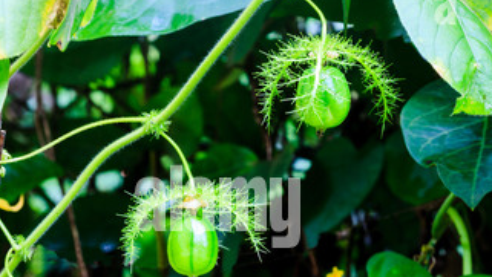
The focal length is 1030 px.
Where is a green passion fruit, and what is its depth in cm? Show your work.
Location: (324, 98)
Endpoints: (321, 130), (325, 66)
Apparent size = sqrt((325 - 321)**2 + (130 - 66)**2) = 64 px
Actual size ~ 2.1 cm
Depth = focal length * actual size / apparent size = 1030 * 2.1 / 64 = 33.8 cm
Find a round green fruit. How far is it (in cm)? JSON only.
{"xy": [193, 247], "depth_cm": 34.2}
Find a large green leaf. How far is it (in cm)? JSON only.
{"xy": [463, 143], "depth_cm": 41.9}
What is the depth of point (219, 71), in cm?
60.1
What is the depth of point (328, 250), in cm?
58.8
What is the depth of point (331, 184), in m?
0.52
